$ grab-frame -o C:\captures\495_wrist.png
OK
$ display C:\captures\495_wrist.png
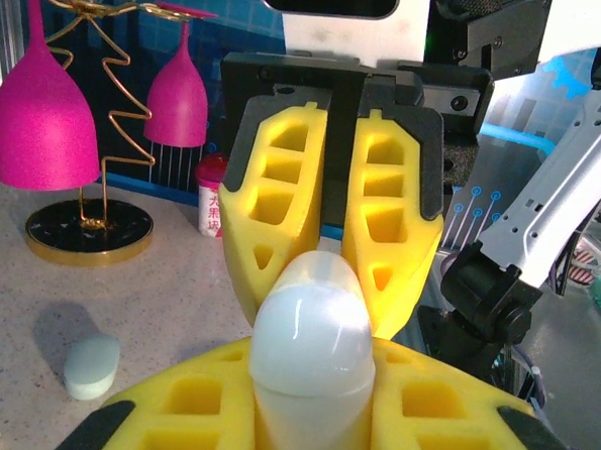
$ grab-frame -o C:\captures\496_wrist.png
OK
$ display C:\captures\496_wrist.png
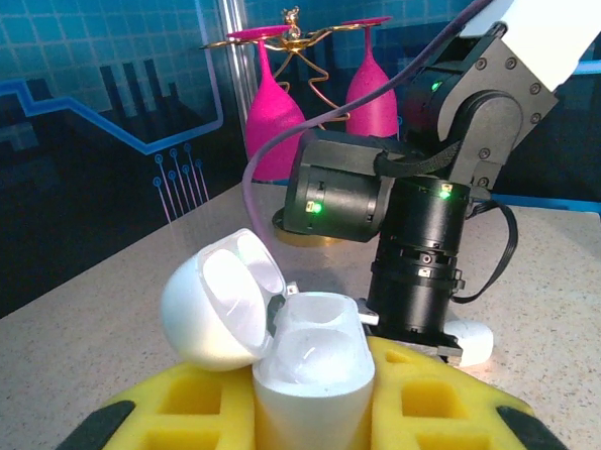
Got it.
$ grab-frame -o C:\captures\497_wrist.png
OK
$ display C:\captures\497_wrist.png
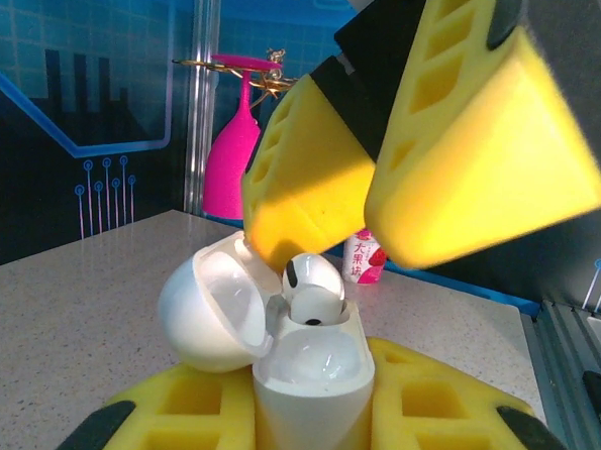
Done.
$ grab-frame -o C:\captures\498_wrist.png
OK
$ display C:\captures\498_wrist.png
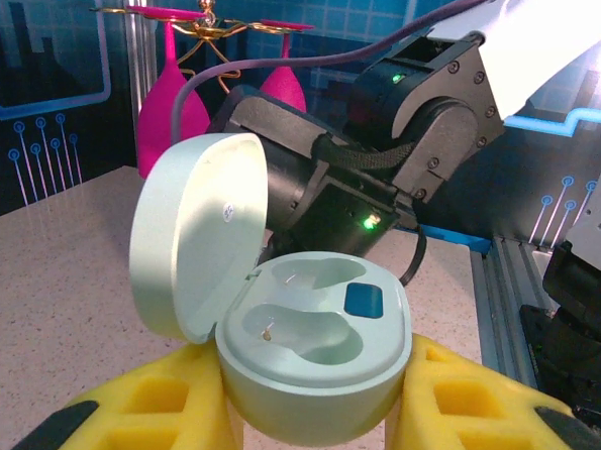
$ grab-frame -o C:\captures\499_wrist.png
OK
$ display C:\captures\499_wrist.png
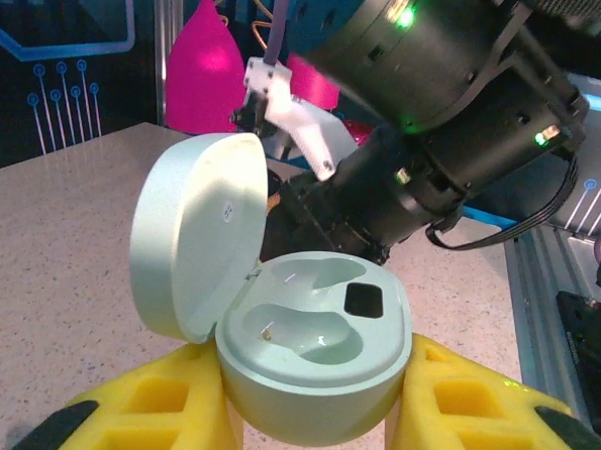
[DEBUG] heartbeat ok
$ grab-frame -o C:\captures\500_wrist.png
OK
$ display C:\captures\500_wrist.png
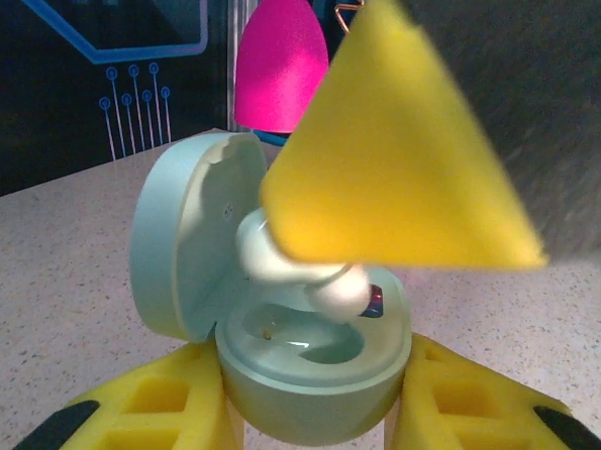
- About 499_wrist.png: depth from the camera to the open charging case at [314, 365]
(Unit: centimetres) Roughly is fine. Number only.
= 7
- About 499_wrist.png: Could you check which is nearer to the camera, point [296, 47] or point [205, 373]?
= point [205, 373]
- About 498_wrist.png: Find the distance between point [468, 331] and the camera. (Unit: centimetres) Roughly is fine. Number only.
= 47
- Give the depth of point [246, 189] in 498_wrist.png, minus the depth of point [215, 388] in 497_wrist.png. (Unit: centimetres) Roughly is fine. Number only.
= 4
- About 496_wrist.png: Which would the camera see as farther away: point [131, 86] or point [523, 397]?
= point [131, 86]
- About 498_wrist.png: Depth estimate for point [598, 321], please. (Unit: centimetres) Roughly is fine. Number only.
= 35
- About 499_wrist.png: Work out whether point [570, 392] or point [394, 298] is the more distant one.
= point [570, 392]
